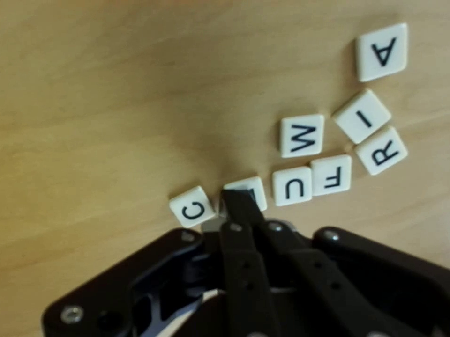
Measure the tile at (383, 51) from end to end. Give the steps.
Actual size: about 2.0 cm
Opposite edges: (357, 60), (407, 45)
Size in the image = sqrt((407 - 357)^2 + (60 - 45)^2) = 52 px
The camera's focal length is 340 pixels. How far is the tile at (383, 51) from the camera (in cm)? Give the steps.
Distance = focal length * actual size / size in the image = 340 * 2.0 / 52 = 13.1 cm
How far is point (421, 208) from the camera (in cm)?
18.2
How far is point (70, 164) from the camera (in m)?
0.163
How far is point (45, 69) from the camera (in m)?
0.141
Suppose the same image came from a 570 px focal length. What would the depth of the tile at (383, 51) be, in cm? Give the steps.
Distance = focal length * actual size / size in the image = 570 * 2.0 / 52 = 21.9 cm
